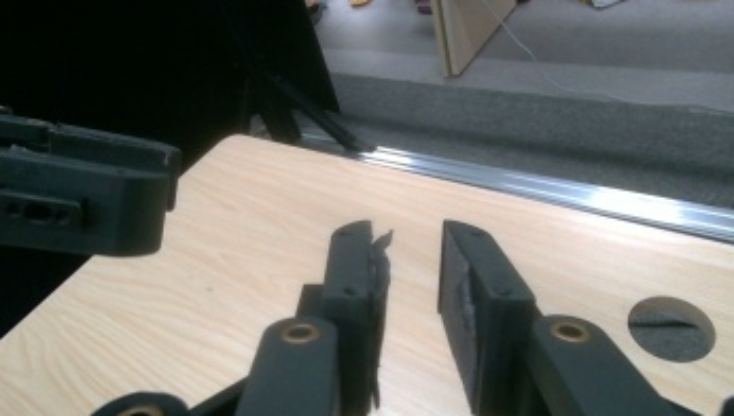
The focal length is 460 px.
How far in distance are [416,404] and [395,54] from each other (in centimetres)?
177.9

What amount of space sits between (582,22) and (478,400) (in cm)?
195.2

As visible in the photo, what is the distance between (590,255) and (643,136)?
3.644ft

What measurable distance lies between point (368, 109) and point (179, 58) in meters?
0.682

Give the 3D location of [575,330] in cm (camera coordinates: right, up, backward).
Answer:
(3.3, -1.9, -7.1)

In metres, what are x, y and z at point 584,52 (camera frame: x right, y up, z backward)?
(0.742, 0.530, -1.594)

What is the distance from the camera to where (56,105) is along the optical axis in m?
1.044

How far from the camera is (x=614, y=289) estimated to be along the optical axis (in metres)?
0.330

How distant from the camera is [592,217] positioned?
0.379 m

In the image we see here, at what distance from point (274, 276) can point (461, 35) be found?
1.434 m

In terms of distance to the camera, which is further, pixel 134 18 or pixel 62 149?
pixel 134 18

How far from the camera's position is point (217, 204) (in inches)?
20.69

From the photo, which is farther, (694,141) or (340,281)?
(694,141)

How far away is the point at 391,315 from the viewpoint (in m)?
0.365

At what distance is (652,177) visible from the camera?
1175 mm

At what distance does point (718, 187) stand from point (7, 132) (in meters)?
1.346

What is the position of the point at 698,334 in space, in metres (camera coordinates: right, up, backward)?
(0.216, -0.082, -0.296)

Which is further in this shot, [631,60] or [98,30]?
[631,60]

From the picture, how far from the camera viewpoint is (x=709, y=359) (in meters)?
0.280

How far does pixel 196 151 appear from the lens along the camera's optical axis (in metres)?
1.382

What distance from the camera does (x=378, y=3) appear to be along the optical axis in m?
2.296

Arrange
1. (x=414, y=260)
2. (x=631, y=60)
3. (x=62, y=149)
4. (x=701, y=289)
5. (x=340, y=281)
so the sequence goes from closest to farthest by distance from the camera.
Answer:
(x=340, y=281)
(x=62, y=149)
(x=701, y=289)
(x=414, y=260)
(x=631, y=60)

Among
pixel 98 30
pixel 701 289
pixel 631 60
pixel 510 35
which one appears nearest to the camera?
pixel 701 289
